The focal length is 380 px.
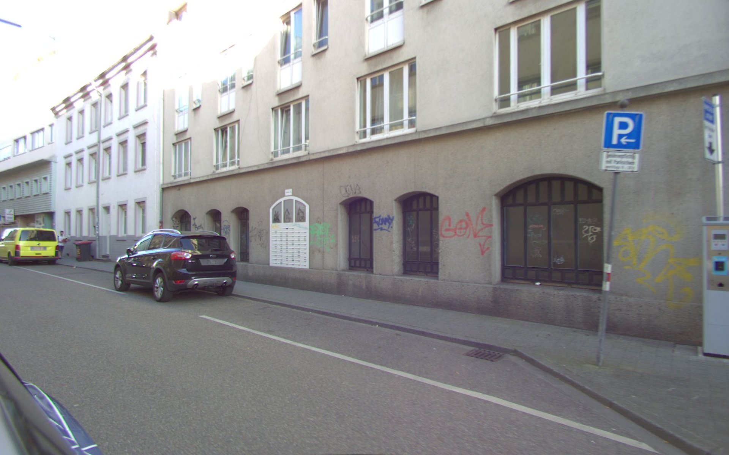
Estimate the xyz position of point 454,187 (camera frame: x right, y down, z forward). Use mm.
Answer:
(1882, -734, 7471)

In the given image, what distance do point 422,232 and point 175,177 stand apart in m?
12.1

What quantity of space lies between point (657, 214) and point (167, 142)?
55.1 ft

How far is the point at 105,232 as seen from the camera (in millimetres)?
20857

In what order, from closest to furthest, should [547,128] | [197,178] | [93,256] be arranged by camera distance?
1. [547,128]
2. [197,178]
3. [93,256]

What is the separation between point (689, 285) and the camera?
5.14 meters

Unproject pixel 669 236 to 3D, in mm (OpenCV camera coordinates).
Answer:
(4360, 139, 5310)

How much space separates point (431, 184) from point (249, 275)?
22.4 ft

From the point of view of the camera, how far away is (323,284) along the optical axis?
9742 mm

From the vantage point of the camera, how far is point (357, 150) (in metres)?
9.02

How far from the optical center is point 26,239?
19.1 m

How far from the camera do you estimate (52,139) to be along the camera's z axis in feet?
89.3

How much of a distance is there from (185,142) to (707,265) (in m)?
16.0

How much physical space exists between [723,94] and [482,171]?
331 centimetres

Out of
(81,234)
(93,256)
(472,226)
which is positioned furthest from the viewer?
(81,234)

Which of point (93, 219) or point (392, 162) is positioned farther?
point (93, 219)

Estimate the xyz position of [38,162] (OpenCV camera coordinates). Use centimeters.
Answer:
(-2378, -464, 2810)

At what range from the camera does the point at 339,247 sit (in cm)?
947

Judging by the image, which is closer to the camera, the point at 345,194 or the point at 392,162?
the point at 392,162

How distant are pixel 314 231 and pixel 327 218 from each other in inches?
22.0

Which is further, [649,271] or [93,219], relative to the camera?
[93,219]

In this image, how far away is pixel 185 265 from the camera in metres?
8.61

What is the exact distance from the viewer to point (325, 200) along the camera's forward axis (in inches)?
387
